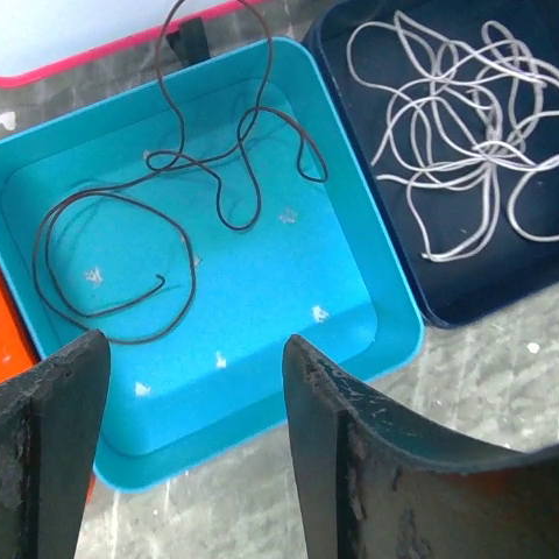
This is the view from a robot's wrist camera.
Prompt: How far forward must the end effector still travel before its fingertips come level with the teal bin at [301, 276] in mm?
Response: around 118 mm

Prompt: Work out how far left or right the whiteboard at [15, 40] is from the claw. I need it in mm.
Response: 99 mm left

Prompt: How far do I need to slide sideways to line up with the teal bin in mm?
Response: 58 mm right

